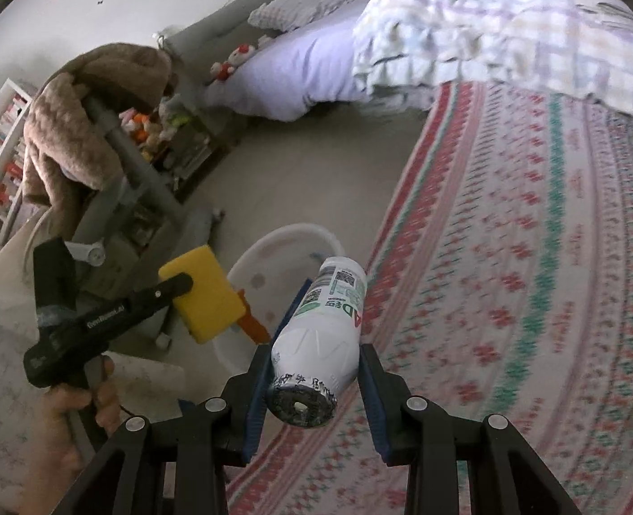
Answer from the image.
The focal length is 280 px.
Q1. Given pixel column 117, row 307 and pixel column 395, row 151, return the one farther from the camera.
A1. pixel column 395, row 151

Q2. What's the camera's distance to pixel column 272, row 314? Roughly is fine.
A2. 0.41m

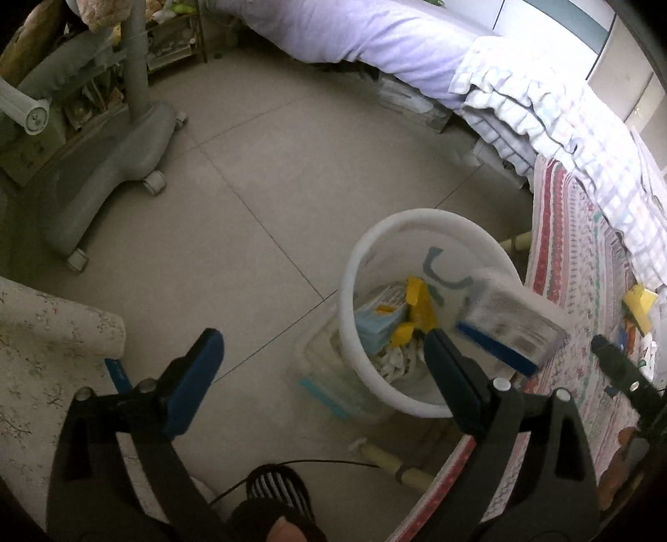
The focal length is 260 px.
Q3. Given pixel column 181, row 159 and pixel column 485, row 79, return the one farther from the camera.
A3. pixel column 181, row 159

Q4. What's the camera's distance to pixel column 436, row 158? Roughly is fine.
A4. 0.70m

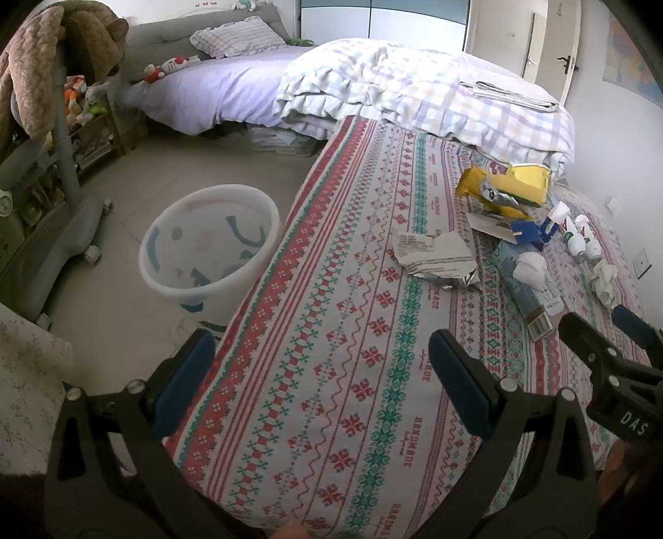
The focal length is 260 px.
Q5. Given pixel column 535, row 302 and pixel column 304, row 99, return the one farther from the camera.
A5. pixel column 304, row 99

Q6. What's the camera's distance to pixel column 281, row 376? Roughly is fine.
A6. 0.18m

